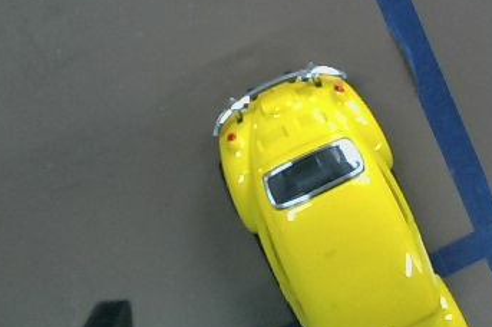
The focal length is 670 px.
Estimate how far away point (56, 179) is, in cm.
19.5
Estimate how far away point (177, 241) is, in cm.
20.1
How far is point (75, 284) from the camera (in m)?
0.200
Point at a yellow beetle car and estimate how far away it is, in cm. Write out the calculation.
Pixel: (303, 147)
Endpoints: (274, 275), (411, 213)
Apparent size = sqrt((411 - 274)^2 + (275 - 213)^2) = 150 px
Physical size ≈ 4.0 cm
Distance from the camera = focal length * physical size / apparent size = 670 * 4.0 / 150 = 17.9 cm
